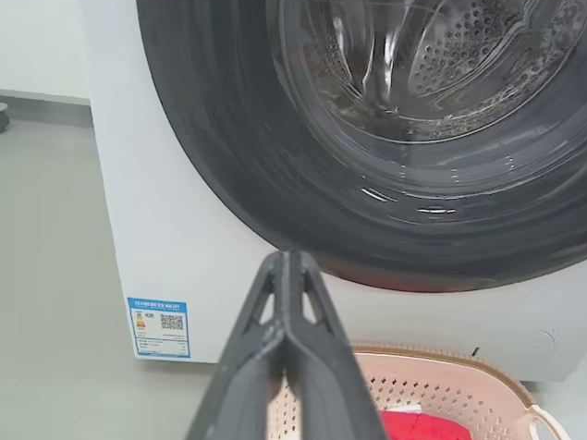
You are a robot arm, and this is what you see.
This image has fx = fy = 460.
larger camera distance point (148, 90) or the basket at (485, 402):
the basket at (485, 402)
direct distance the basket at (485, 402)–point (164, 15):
47 cm
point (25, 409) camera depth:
49 cm
